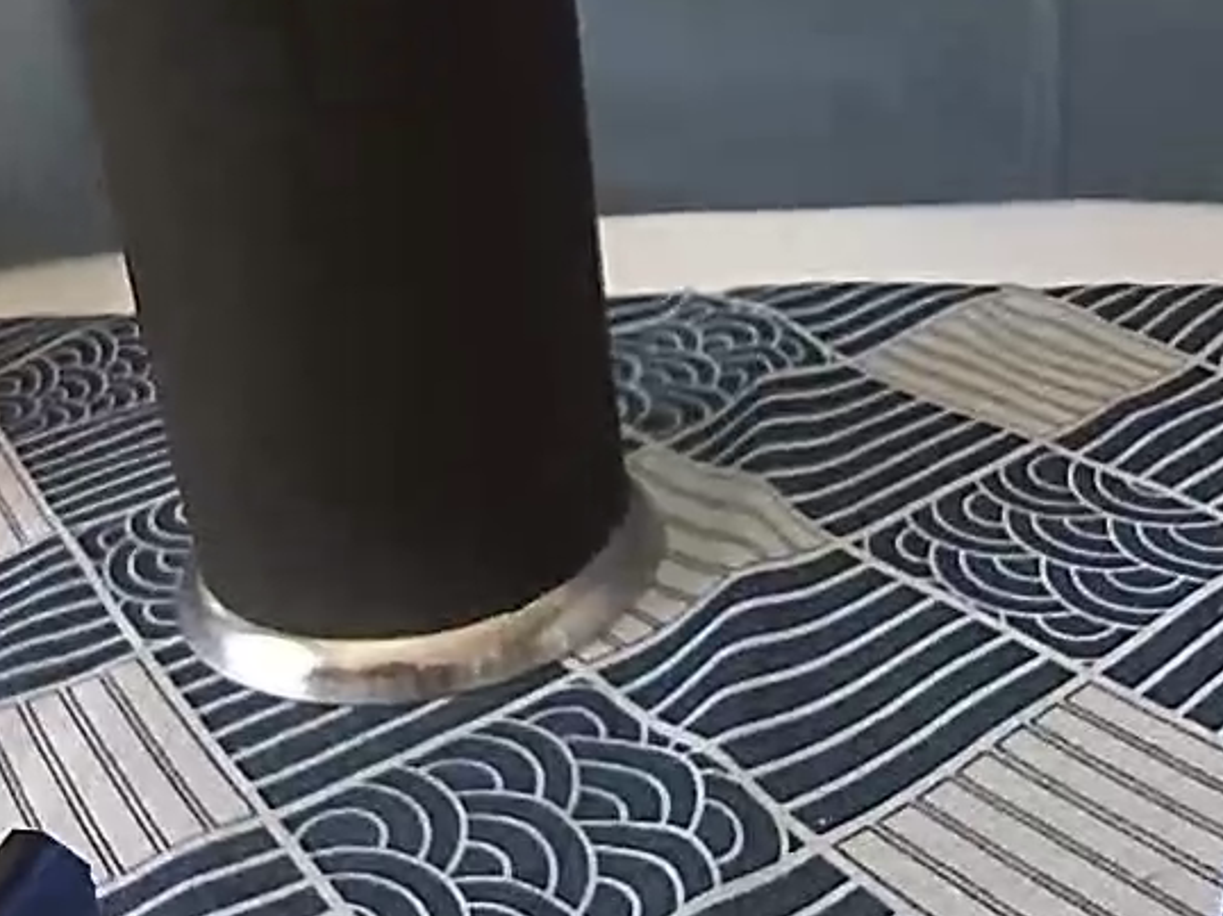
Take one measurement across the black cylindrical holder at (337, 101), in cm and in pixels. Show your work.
Actual size ≈ 9.7 cm
Opposite edges: (139, 323), (595, 257)
Size in the image = √((595 − 139)² + (323 − 257)²) = 461 px
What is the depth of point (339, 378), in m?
0.269
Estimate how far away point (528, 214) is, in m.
0.276
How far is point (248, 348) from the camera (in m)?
0.269
